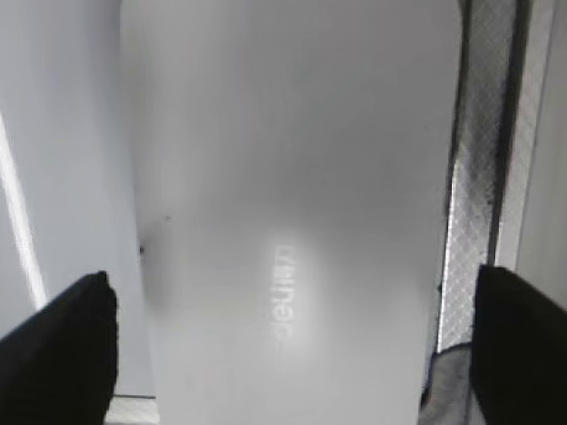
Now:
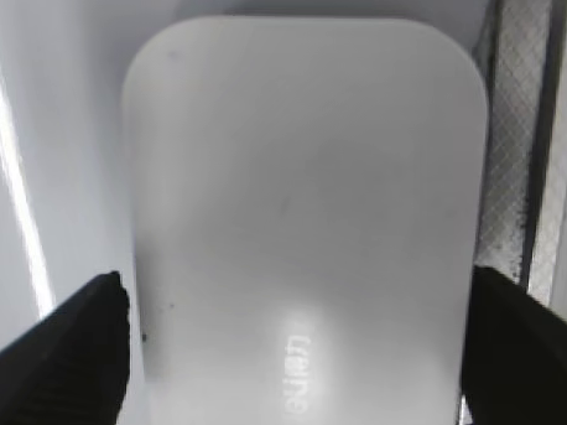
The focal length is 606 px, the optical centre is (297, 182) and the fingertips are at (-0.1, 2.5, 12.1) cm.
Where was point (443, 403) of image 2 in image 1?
[419, 332]
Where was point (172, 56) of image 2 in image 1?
out of view
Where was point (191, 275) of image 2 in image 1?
[186, 192]
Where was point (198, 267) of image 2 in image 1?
[193, 183]
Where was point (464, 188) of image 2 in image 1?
[440, 105]
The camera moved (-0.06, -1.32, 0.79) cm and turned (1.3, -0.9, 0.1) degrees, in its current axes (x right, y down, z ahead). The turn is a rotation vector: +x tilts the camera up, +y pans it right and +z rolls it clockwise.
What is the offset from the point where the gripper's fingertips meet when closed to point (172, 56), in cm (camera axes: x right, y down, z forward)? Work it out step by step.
In image 1: out of view, so can't triangulate
Estimated depth ≈ 10.5 cm
Right of the camera = (x - centre x) * depth / focal length = (172 - 297) * 10.5 / 606 = -2.2 cm
Down from the camera = (y - centre y) * depth / focal length = (56 - 182) * 10.5 / 606 = -2.2 cm
Offset = (right, down, depth) - fingertips = (-2.2, -2.2, 10.5) - (-0.1, 2.5, 12.1) = (-2.1, -4.7, -1.6) cm
Between the fingers? no
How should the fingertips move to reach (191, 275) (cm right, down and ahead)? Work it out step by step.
In image 1: (186, 192)
Lens distortion: small
Without the rotation = (186, 192) rotated by (-1.3, 0.9, -0.1) degrees = (196, 206)
Disparity in y = 206 - 275 = -69 px
Pixels from centre = 206 - 182 = 24 px
Depth = (focal length * move down - pixels from centre * move ahead) / disparity = (606 * (-1.32) - 24 * 0.79) / (-69) = (-799.92 - 18.96) / (-69) = -818.88 / (-69) = 11.9 cm
Right of the camera = (x - centre x) * depth / focal length = (191 - 297) * 11.9 / 606 = -2.1 cm
Down from the camera = (y - centre y) * depth / focal length = (275 - 182) * 11.9 / 606 = 1.8 cm
Offset = (right, down, depth) - fingertips = (-2.1, 1.8, 11.9) - (-0.1, 2.5, 12.1) = (-2.0, -0.7, -0.2) cm
Between the fingers? yes
